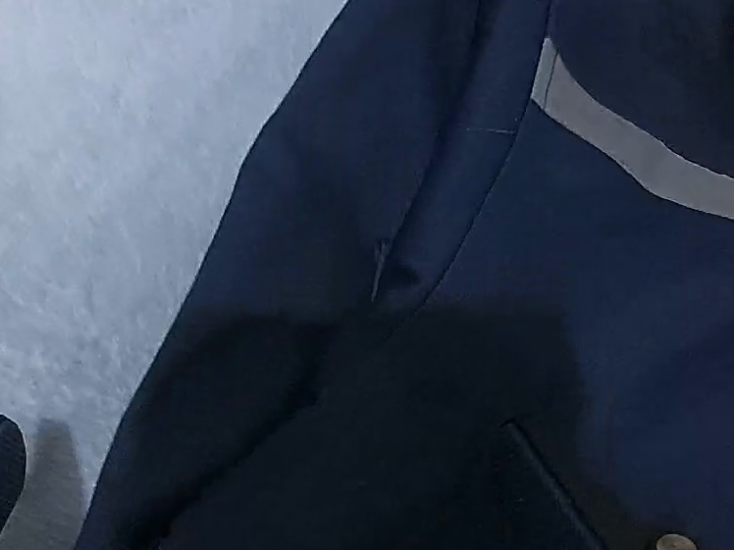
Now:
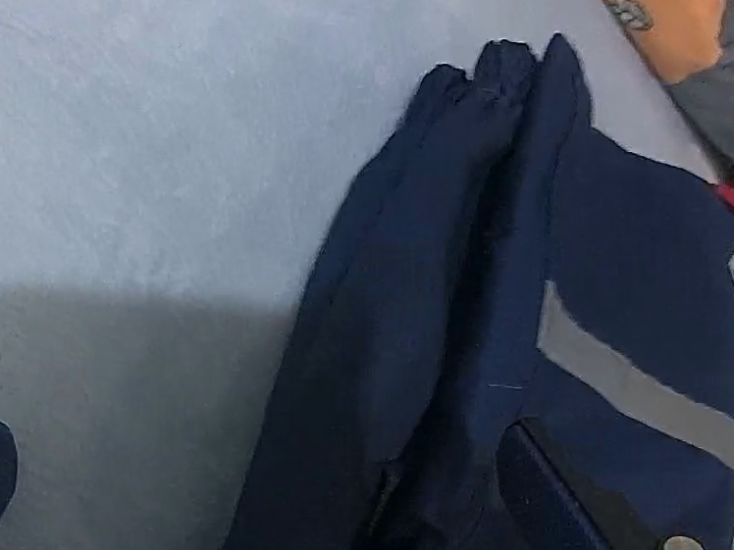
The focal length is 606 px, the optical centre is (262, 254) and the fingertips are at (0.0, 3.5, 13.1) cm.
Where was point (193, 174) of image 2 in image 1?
[183, 37]
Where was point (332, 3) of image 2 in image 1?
out of view
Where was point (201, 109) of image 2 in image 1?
out of view
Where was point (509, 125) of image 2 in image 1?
out of view
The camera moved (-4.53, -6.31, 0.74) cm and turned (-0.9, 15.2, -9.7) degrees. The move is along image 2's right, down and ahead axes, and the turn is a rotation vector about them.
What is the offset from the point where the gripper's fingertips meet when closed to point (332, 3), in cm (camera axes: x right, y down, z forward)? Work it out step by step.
Match in image 1: out of view, so can't triangulate
Depth ≈ 25.1 cm
Right of the camera ≈ 3.1 cm
Down from the camera ≈ -11.1 cm
Offset = (right, down, depth) - fingertips = (3.1, -11.1, 25.1) - (0.0, 3.5, 13.1) = (3.1, -14.6, 12.0) cm
If I closed now, would that point be between the fingertips? no
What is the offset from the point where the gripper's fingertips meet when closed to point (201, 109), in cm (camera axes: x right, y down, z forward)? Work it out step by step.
Match in image 1: out of view, so can't triangulate
Depth ≈ 19.0 cm
Right of the camera ≈ -2.0 cm
Down from the camera ≈ -4.7 cm
Offset = (right, down, depth) - fingertips = (-2.0, -4.7, 19.0) - (0.0, 3.5, 13.1) = (-2.0, -8.2, 5.9) cm
If I closed now, would that point be between the fingertips? no
